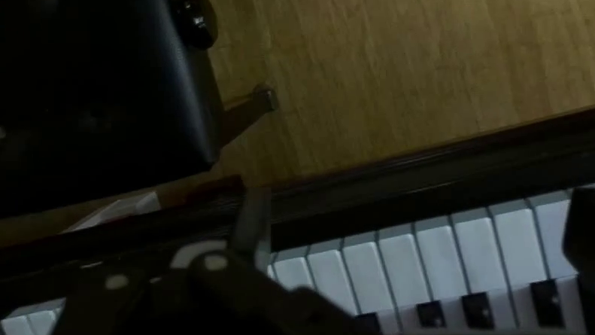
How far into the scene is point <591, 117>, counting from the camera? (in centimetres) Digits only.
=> 36.2
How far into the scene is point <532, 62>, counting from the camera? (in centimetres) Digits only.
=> 99.9
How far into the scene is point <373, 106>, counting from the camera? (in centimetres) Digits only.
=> 107.3
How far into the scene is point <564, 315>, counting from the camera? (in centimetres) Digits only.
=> 33.6
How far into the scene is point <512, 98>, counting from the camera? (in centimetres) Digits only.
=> 102.0
